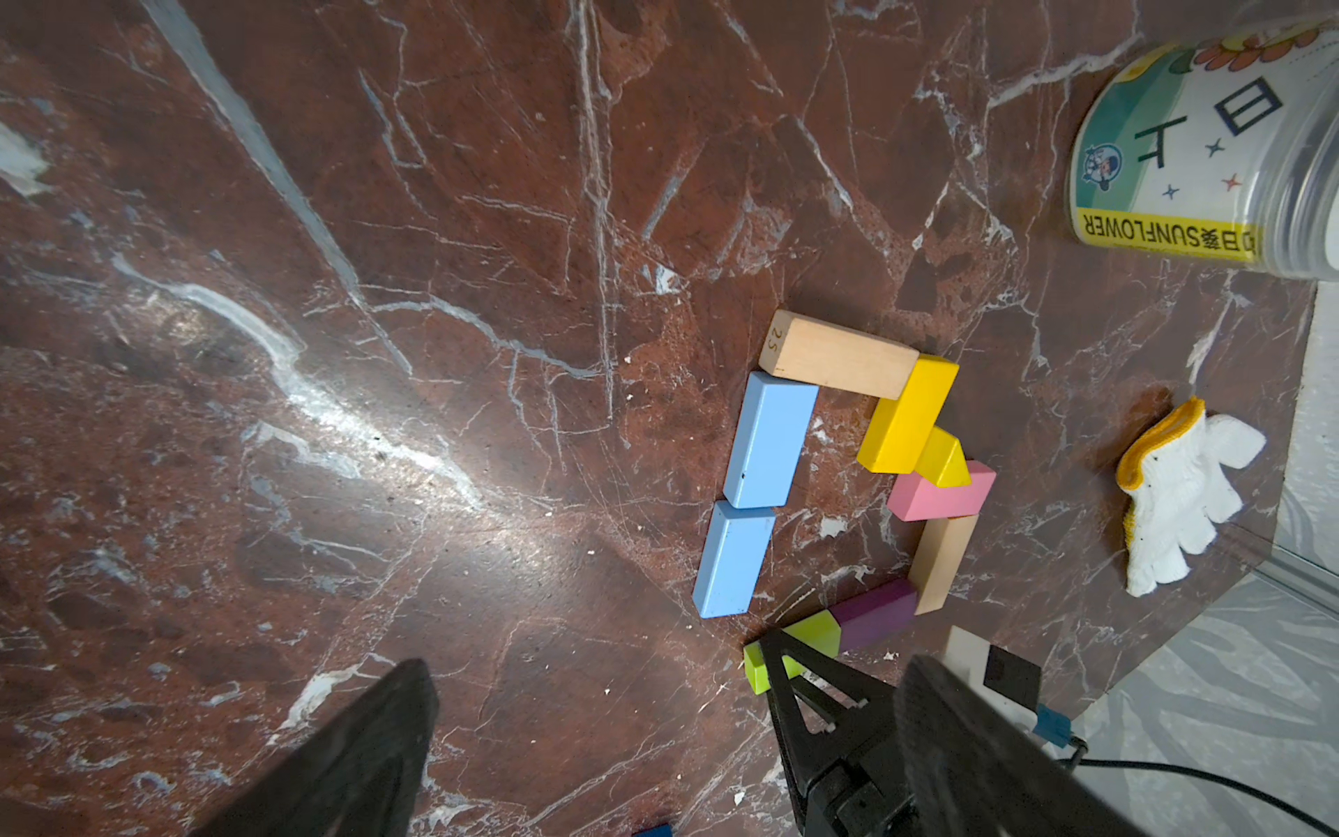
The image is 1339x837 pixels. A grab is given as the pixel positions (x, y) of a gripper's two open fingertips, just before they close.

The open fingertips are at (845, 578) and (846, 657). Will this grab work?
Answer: Yes

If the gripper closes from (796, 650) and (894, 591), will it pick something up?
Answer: No

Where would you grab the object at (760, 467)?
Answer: [[885, 490], [998, 444]]

